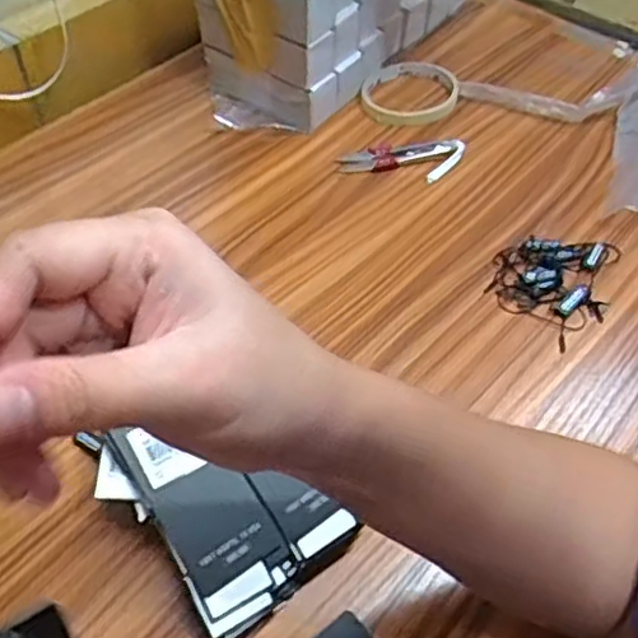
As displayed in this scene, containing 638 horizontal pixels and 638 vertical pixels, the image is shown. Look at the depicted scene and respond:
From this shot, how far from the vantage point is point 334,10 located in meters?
0.604

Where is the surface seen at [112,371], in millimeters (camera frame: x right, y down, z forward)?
(-50, 12, 183)

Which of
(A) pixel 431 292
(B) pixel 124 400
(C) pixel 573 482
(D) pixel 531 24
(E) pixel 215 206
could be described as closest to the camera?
(B) pixel 124 400

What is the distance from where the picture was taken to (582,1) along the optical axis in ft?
2.559

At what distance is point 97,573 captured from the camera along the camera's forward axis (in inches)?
16.04

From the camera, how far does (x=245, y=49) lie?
631 mm

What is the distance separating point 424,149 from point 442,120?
5.2 cm

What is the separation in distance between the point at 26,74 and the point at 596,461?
558 millimetres

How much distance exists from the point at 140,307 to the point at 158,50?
0.609m

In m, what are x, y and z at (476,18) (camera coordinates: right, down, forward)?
(0.163, -0.311, 0.770)

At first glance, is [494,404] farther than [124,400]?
Yes

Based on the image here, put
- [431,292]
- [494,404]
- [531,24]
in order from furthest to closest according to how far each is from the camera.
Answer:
[531,24], [431,292], [494,404]

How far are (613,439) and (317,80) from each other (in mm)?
361

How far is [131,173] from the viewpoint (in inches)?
25.09

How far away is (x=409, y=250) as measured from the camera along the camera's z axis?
0.578 meters

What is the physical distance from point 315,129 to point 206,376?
502mm

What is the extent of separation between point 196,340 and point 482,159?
49.4 centimetres

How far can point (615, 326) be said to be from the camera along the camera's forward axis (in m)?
0.529

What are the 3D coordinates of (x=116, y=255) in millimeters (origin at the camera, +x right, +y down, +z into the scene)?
(-51, -16, 187)

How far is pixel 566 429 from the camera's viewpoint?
489 millimetres

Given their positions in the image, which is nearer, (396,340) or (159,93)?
(396,340)

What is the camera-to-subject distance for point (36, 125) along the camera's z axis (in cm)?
68.3

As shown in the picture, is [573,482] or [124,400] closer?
[124,400]
